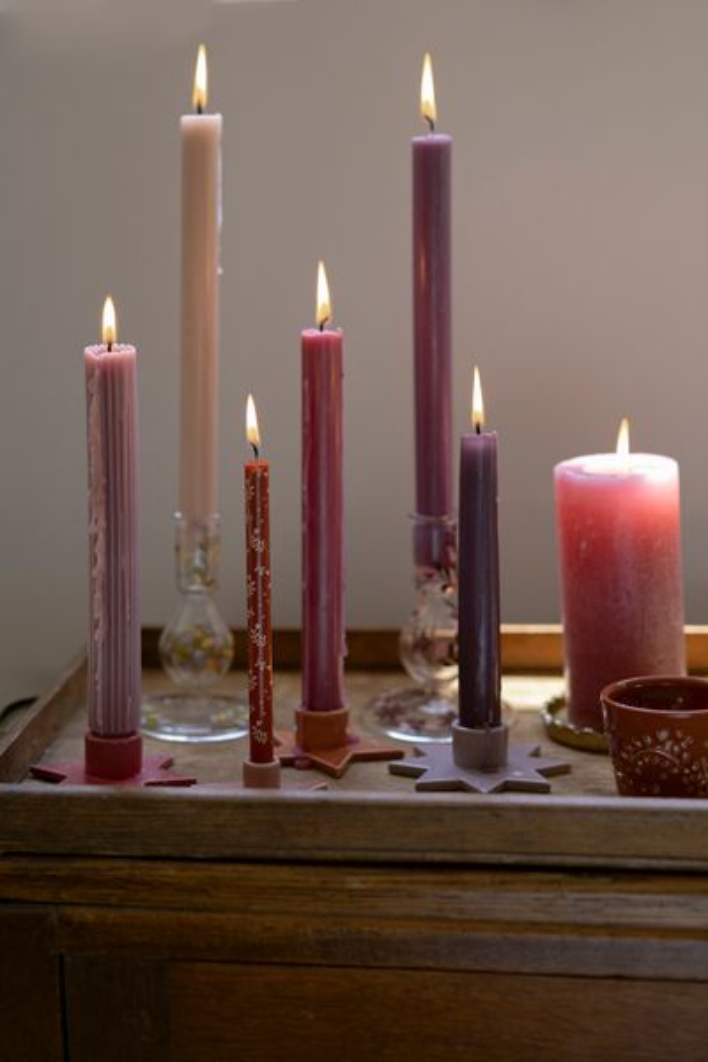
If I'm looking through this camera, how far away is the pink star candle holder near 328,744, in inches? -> The depth is 60.8 inches.
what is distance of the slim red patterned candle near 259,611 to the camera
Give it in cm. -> Close to 144.3 centimetres.
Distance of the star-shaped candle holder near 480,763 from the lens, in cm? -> Depth: 148.5 centimetres.
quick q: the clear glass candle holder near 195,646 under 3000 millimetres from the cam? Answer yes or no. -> Yes.
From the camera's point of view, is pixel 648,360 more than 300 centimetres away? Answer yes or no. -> No.
